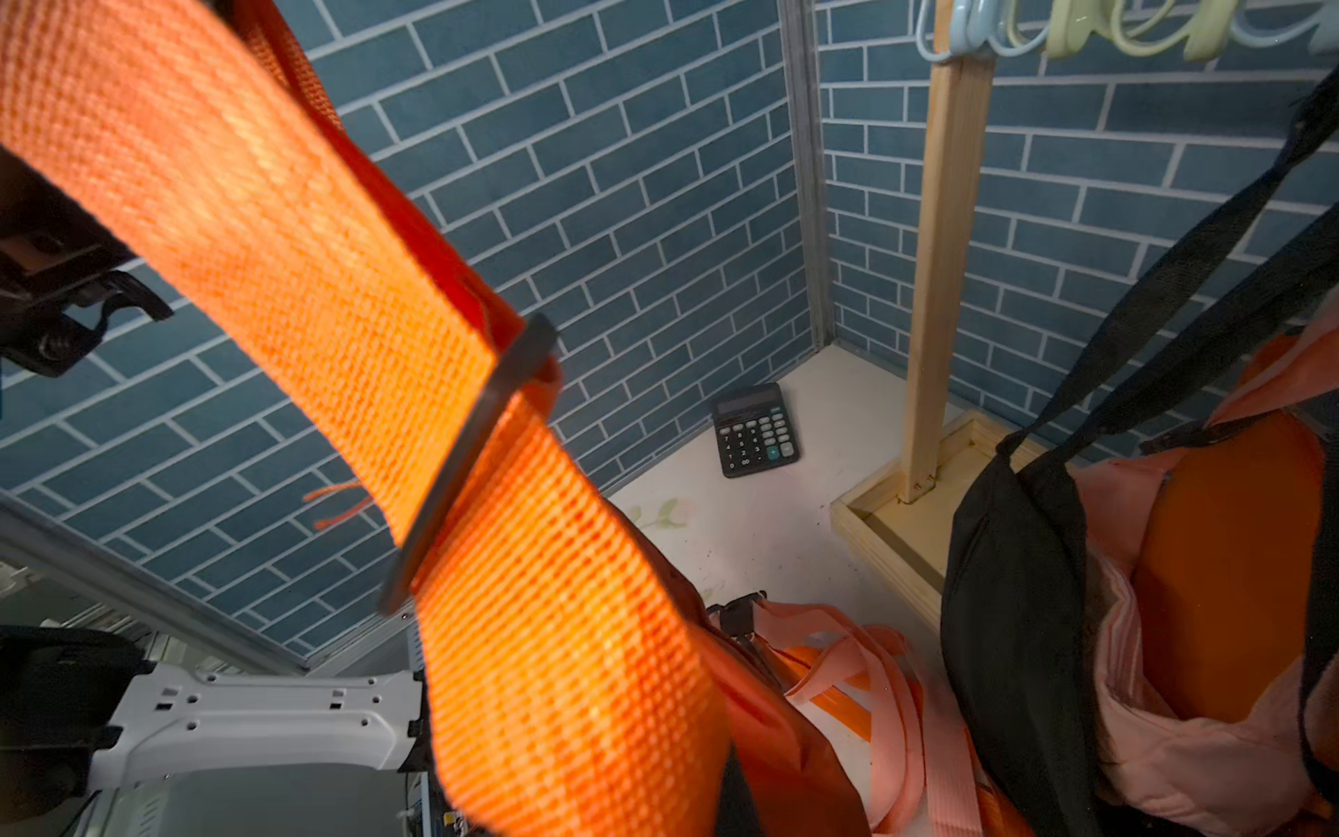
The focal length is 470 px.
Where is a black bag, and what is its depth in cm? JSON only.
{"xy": [1011, 623], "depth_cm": 35.2}
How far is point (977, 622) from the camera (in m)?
0.38
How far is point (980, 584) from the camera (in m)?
0.38
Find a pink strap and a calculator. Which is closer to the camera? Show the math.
Pink strap: at (918, 748), depth ≈ 41.5 cm
Calculator: at (750, 420), depth ≈ 75.3 cm
Depths: 41.5 < 75.3
Closer to the camera: pink strap
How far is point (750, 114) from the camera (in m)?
0.65
